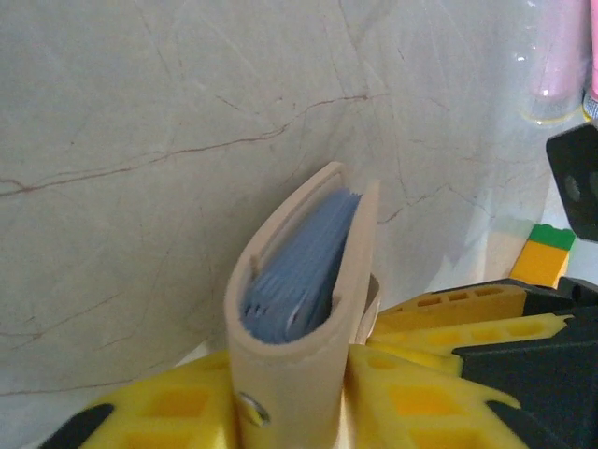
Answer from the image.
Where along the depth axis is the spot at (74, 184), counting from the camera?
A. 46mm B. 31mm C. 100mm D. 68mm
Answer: D.
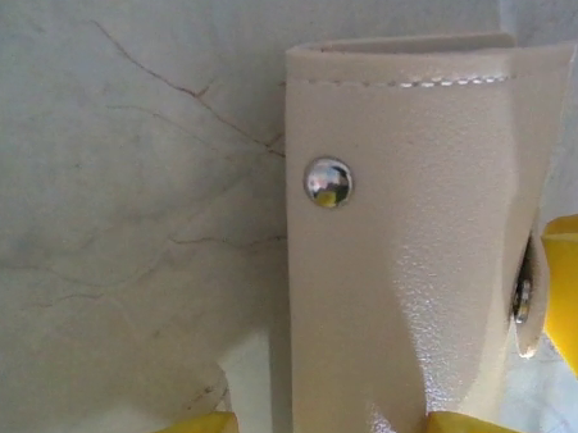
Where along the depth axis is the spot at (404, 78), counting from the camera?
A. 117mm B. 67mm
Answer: B.
